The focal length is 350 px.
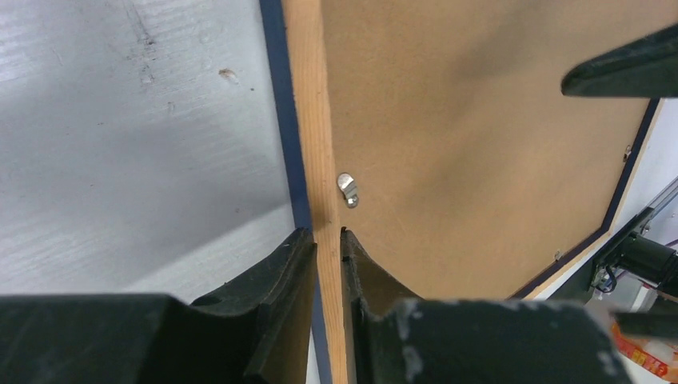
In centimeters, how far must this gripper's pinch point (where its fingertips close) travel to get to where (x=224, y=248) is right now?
4.8

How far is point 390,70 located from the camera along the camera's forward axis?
6.53 inches

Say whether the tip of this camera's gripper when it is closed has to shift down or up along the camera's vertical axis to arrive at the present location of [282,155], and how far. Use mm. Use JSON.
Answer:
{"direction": "up", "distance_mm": 35}

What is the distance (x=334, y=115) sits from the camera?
0.157 m

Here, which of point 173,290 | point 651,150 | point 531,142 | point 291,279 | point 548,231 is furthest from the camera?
point 651,150

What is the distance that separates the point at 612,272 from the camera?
57.7cm

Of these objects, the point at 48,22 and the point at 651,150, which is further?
the point at 651,150

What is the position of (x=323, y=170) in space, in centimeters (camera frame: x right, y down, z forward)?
(-0.6, -1.1, 15.0)

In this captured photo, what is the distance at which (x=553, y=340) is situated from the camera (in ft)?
0.101

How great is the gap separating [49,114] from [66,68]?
1.5cm

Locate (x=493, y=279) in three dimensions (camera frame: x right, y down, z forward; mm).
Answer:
(145, 77, 319)

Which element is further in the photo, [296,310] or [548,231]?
[548,231]

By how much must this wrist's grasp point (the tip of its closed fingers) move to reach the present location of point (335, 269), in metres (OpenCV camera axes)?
(0.004, 0.021, 0.029)

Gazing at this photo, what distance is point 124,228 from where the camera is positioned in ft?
0.426

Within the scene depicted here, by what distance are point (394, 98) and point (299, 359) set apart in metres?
0.127

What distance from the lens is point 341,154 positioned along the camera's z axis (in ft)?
0.549

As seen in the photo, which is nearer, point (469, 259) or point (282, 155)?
point (282, 155)

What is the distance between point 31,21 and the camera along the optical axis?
95 mm

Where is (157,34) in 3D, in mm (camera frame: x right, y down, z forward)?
(-59, -53, 112)

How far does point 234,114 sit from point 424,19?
0.102 meters

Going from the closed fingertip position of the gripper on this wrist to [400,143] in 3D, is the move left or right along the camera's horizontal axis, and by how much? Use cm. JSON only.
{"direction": "right", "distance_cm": 4.0}

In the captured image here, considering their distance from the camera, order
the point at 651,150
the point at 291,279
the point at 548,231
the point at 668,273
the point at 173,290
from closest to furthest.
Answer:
1. the point at 291,279
2. the point at 173,290
3. the point at 548,231
4. the point at 651,150
5. the point at 668,273

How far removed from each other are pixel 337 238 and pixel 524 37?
0.173 metres

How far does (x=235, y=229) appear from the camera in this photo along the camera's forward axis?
0.157 m

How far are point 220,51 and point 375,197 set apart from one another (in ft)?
0.349

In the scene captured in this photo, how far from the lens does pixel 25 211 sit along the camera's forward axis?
0.111 meters

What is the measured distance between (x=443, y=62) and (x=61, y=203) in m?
0.180
